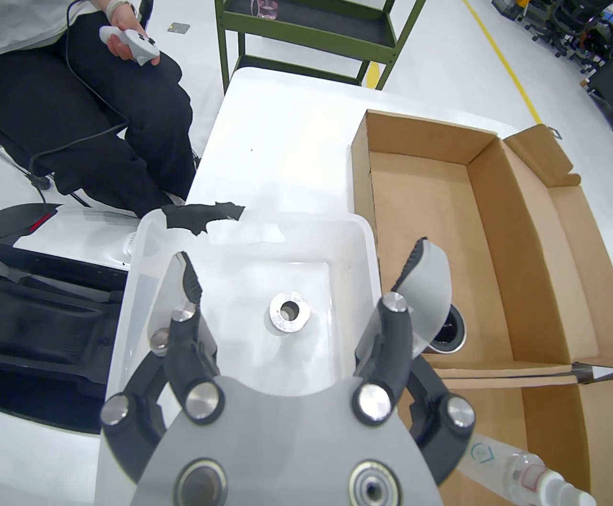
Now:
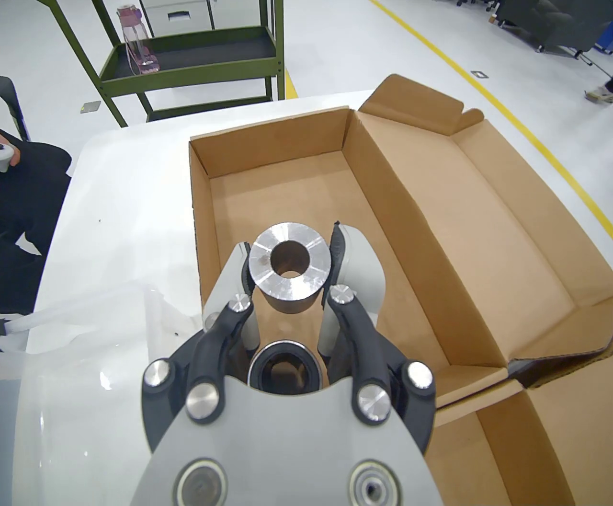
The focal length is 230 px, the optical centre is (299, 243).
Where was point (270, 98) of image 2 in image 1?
[359, 83]
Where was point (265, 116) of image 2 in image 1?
[403, 109]
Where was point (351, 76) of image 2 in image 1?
[437, 88]
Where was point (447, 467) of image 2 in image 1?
[496, 428]
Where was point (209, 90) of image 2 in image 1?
[298, 52]
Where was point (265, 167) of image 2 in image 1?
[401, 156]
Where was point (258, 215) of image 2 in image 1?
[391, 195]
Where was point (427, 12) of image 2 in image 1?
[525, 51]
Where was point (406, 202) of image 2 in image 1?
[526, 230]
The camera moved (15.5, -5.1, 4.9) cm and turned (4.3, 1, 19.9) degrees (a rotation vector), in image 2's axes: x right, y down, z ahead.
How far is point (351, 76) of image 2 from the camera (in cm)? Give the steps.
Match in image 1: (437, 88)
Lens distortion: too large to triangulate
Depth by eye ≈ 146.8 cm
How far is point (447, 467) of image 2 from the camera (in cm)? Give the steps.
Match in image 1: (496, 428)
Lens distortion: too large to triangulate
Depth by eye ≈ 17.3 cm
